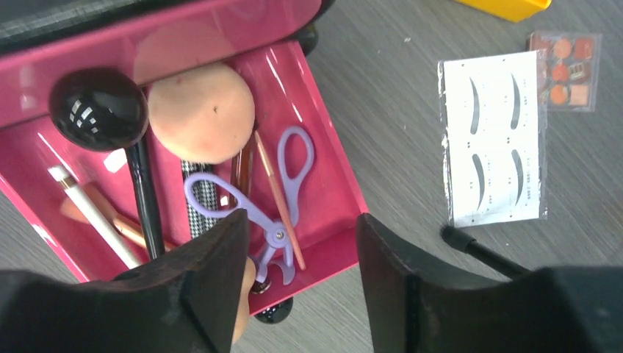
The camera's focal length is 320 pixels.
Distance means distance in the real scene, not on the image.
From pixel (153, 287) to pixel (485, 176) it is 306 millimetres.
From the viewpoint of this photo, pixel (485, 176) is 295 millimetres away.
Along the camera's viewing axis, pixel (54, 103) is 104 millimetres out.
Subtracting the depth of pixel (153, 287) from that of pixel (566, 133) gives 243 millimetres.
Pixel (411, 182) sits 290 millimetres from the camera.
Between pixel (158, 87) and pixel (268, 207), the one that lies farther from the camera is pixel (268, 207).
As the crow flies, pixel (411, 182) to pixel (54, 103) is 260 millimetres.
